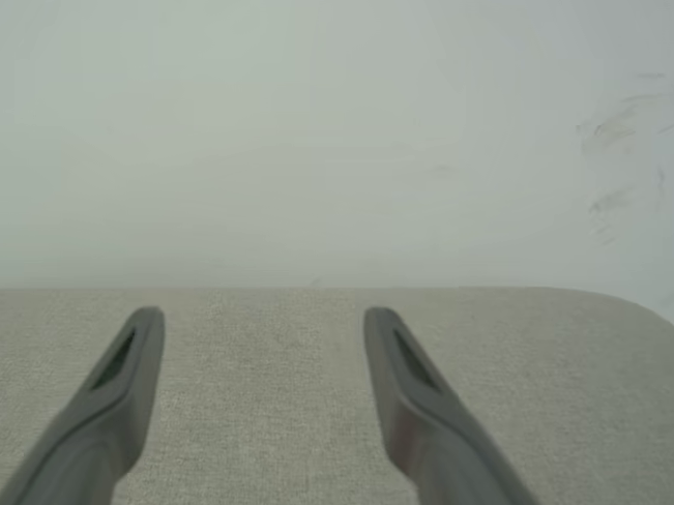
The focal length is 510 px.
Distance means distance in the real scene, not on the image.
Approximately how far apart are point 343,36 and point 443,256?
0.957 feet

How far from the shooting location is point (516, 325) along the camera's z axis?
450mm

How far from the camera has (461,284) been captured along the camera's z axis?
0.69m

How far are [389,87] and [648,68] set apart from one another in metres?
0.27

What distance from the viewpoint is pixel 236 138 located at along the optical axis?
23.61 inches

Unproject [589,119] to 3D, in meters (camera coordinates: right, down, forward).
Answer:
(0.278, -0.147, 0.617)

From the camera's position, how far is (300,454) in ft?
0.98

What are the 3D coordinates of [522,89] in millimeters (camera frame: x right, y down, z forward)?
(199, -177, 600)

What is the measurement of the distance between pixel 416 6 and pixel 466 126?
0.14 meters

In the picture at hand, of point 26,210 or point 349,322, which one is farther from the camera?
point 26,210

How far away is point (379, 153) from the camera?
618 mm

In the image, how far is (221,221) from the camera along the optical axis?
2.100 ft

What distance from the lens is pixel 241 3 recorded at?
0.54m

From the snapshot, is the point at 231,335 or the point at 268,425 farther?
the point at 231,335

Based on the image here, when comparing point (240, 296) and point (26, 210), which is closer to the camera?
point (240, 296)

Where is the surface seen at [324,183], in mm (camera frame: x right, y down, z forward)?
(-17, -84, 629)

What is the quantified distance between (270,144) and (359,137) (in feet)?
0.34

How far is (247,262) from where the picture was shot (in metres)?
0.66

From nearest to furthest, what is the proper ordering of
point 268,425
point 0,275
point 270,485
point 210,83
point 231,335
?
point 270,485 → point 268,425 → point 231,335 → point 210,83 → point 0,275

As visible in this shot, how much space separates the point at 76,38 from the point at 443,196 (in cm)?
46.3

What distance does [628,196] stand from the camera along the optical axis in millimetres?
656

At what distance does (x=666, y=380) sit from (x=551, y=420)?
113mm

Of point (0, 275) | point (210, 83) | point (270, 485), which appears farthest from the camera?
point (0, 275)
